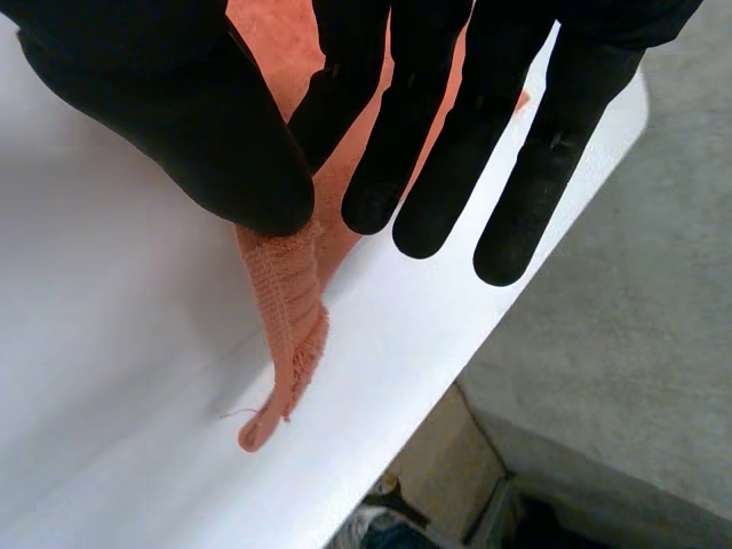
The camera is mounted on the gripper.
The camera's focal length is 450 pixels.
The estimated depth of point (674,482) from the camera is 1.017 m.
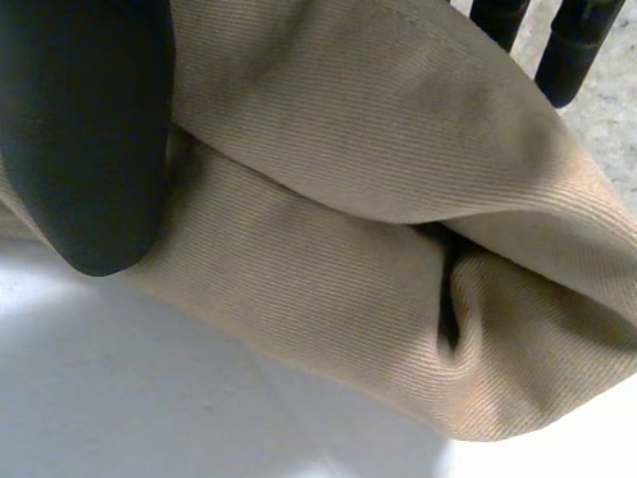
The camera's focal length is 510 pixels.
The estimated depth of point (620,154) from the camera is 0.532 m.
